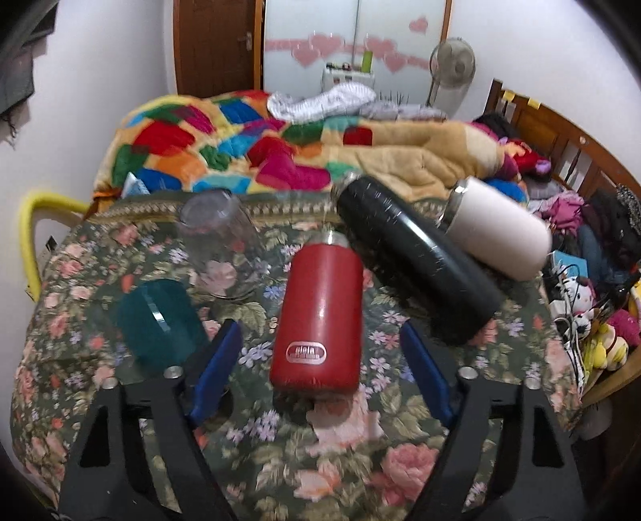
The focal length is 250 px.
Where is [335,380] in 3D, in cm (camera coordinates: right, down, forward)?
(0.8, 6.9, 12.8)

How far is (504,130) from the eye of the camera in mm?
866

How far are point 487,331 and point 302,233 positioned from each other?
22.3 centimetres

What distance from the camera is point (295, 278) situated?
6.82 inches

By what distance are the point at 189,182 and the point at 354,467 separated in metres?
0.53

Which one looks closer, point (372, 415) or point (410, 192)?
point (372, 415)

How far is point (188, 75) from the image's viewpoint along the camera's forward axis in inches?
66.17

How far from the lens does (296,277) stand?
173 millimetres

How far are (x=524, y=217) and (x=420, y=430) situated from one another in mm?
234

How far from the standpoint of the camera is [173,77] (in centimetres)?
163.8

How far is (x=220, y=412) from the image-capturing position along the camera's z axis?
0.15 metres

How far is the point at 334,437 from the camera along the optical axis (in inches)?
5.62

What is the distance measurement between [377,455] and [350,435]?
0.089ft

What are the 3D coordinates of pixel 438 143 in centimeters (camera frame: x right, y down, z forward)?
(30.5, -29.9, 53.9)

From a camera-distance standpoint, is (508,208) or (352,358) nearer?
(352,358)

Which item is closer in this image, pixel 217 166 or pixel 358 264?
pixel 358 264

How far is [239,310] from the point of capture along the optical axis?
0.681 ft
